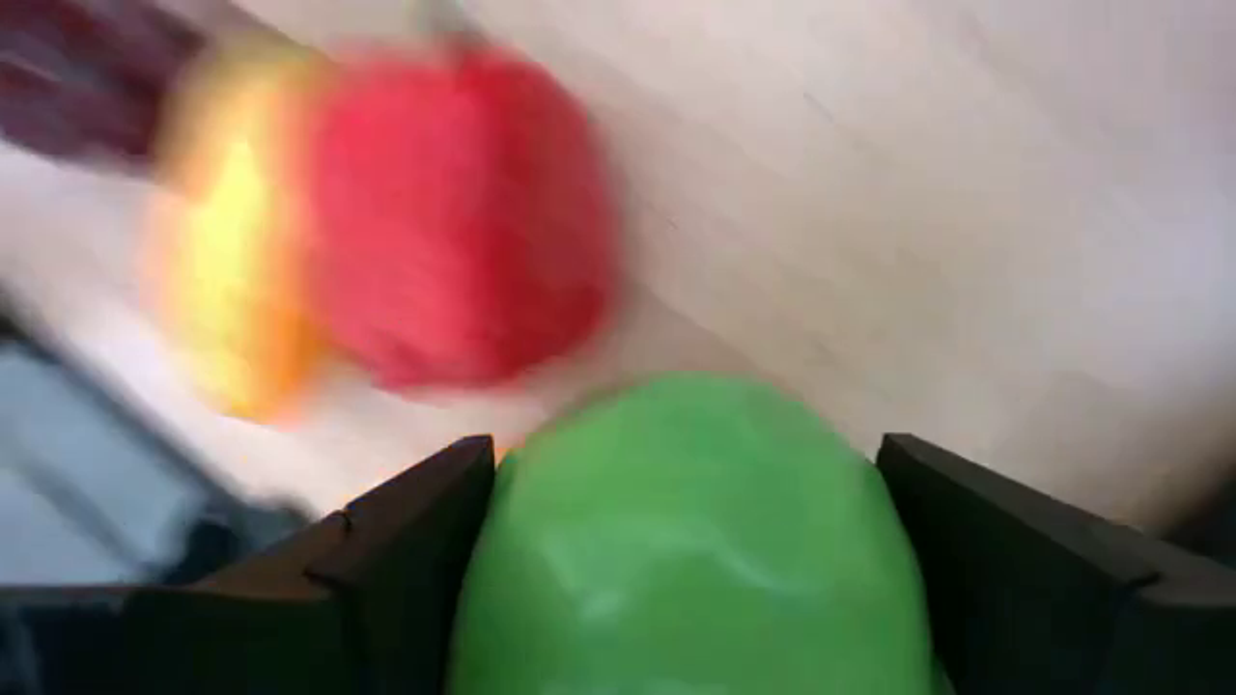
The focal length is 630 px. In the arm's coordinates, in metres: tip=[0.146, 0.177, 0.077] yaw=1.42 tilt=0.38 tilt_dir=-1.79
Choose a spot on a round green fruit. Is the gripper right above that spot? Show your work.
Round green fruit: pixel (705, 551)
Spot straight below the gripper: (682, 456)
Error right in the picture ≈ 0.012 m
Error up in the picture ≈ 0.007 m (measured parallel to the ground, though from here the point appears below the landing spot)
Picture right, in the arm's axes = (cos(yaw), sin(yaw)) = (cos(1.42), sin(1.42)) = (0.150, 0.989)
Picture up, in the arm's axes = (-sin(yaw), cos(yaw)) = (-0.989, 0.150)
Move = error right · picture right + error up · picture up = 0.012 · (0.150, 0.989) + 0.007 · (-0.989, 0.150) = (-0.005, 0.013) m
Goal = tip + move = (0.146, 0.177) + (-0.005, 0.013) = (0.141, 0.190) m
Distance to move = √((-0.005)² + 0.013²) = 0.014 m
Lined up (within 0.02 m)? 0.014 < 0.02, so yes
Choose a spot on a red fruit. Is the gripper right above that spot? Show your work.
Red fruit: pixel (454, 215)
Spot straight below the gripper: (682, 456)
Error right in the picture ≈ -0.059 m
Error up in the picture ≈ 0.037 m
Picture right, in the arm's axes = (cos(yaw), sin(yaw)) = (cos(1.42), sin(1.42)) = (0.150, 0.989)
Picture up, in the arm's axes = (-sin(yaw), cos(yaw)) = (-0.989, 0.150)
Move = error right · picture right + error up · picture up = -0.059 · (0.150, 0.989) + 0.037 · (-0.989, 0.150) = (-0.045, -0.053) m
Goal = tip + move = (0.146, 0.177) + (-0.045, -0.053) = (0.101, 0.124) m
Distance to move = √((-0.045)² + (-0.053)²) = 0.070 m
Lined up (within 0.02 m)? 0.070 ≥ 0.02, so no
